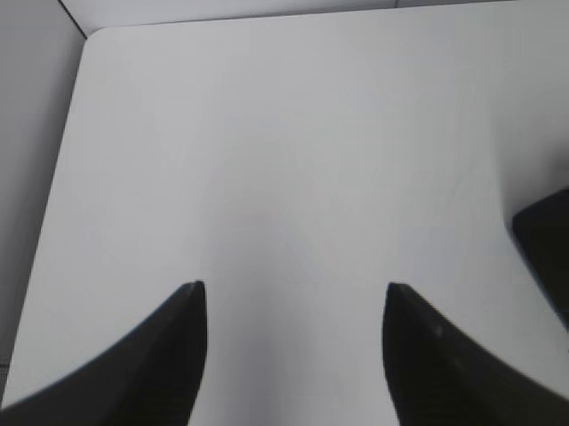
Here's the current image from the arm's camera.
Work out how far the spot at column 547, row 193 is from the spot at column 283, row 325. In cm, please. Return JSON.
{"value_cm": 25.2}
Estimate how far from the lens the spot at column 468, row 350 is. In cm, please. Return JSON.
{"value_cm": 8.4}
Distance of the spot at column 186, row 227 from the lens? In cm, please. Return JSON.
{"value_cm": 40.2}
how far is the spot at column 186, row 227 from the spot at column 203, row 51 in real life
In cm, please. Return JSON.
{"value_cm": 20.7}
Farther one, the spot at column 203, row 51 or the spot at column 283, row 325? Return JSON.
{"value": "spot at column 203, row 51"}
What's the distance from my viewpoint to the spot at column 316, row 181? In cm, please. Return JSON.
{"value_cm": 40.7}
